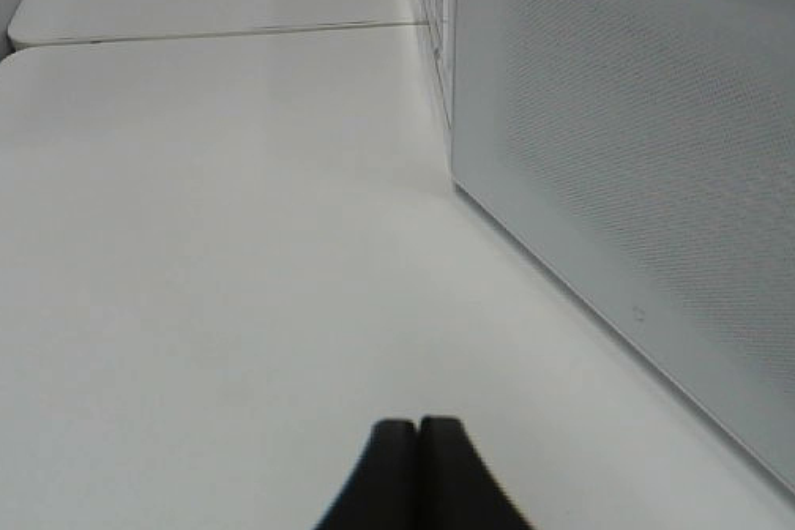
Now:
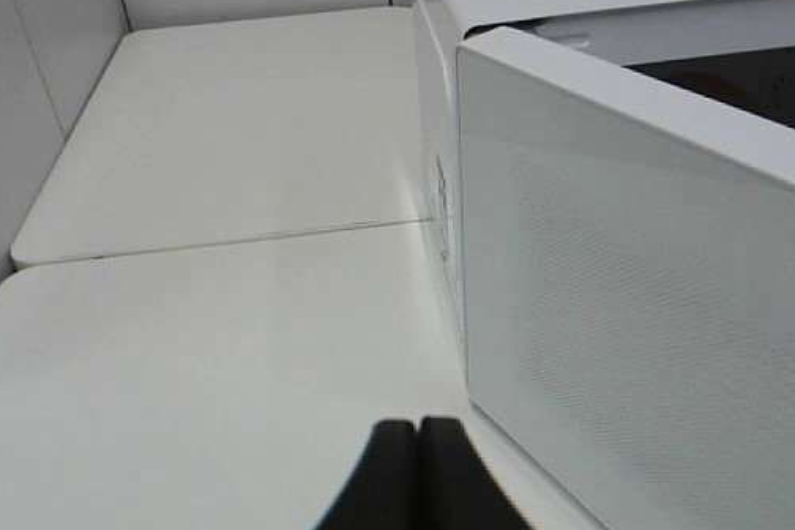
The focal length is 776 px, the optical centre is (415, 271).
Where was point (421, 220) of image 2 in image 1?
[417, 22]
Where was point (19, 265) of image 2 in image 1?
[17, 45]
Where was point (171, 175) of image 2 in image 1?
out of view
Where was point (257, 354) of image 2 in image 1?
[253, 137]
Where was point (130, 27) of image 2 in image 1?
out of view
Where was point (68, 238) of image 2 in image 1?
[64, 23]
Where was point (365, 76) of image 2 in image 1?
out of view
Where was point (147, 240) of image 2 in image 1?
[143, 28]
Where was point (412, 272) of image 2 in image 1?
[405, 70]
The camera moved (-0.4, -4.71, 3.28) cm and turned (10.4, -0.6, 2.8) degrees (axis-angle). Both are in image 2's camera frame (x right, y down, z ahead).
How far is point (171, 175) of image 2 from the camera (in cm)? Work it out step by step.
In image 1: out of view, so can't triangulate
Depth ≈ 79.1 cm
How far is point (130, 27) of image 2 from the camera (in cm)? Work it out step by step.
In image 1: out of view, so can't triangulate
Depth ≈ 116.3 cm
